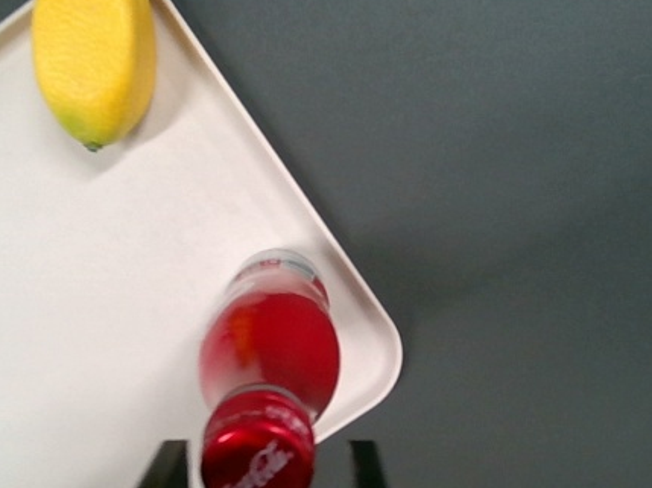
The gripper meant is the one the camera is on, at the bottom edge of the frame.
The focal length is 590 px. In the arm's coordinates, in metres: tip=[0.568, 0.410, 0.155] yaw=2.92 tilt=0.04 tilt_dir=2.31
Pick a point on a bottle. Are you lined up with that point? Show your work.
Bottle: pixel (268, 351)
Going straight down, the gripper lands at: (260, 471)
Offset right in the image ≈ 0.002 m
Offset up in the image ≈ 0.024 m
Image right, in the arm's axes = (cos(yaw), sin(yaw)) = (cos(2.92), sin(2.92)) = (-0.976, 0.220)
Image up, in the arm's axes = (-sin(yaw), cos(yaw)) = (-0.220, -0.976)
Move = offset right × image right + offset up × image up = 0.002 × (-0.976, 0.220) + 0.024 × (-0.220, -0.976) = (-0.007, -0.023) m
Goal = tip + move = (0.568, 0.410) + (-0.007, -0.023) = (0.561, 0.387) m
Length of the move = √((-0.007)² + (-0.023)²) = 0.024 m
Lined up (within 0.02 m)? 0.024 ≥ 0.02, so no
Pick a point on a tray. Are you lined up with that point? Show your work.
Tray: pixel (11, 285)
Going straight down, the gripper lands at: (260, 471)
Offset right in the image ≈ -0.138 m
Offset up in the image ≈ 0.025 m
Image right, in the arm's axes = (cos(yaw), sin(yaw)) = (cos(2.92), sin(2.92)) = (-0.976, 0.220)
Image up, in the arm's axes = (-sin(yaw), cos(yaw)) = (-0.220, -0.976)
Move = offset right × image right + offset up × image up = -0.138 × (-0.976, 0.220) + 0.025 × (-0.220, -0.976) = (0.129, -0.055) m
Goal = tip + move = (0.568, 0.410) + (0.129, -0.055) = (0.697, 0.355) m
Length of the move = √(0.129² + (-0.055)²) = 0.140 m
Lined up (within 0.02 m)? 0.140 ≥ 0.02, so no
